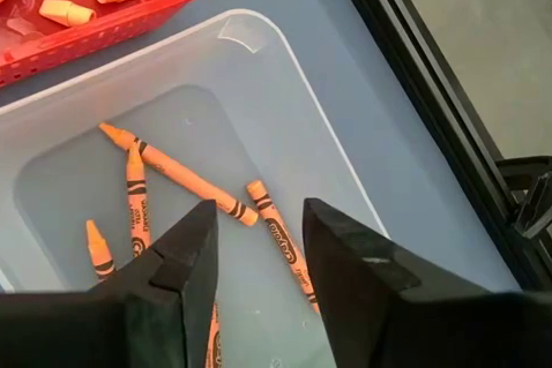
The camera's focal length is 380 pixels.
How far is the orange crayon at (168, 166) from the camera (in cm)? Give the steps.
Actual span ≈ 9.0 cm
Endpoints: (100, 124), (254, 221)
Apparent span = √((254 − 100)² + (221 − 124)²) = 182 px
Distance from the camera = focal length × actual span / apparent span = 380 × 9.0 / 182 = 18.8 cm
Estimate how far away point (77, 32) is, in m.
0.13
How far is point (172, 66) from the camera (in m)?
0.17
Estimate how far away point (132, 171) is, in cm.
17.5
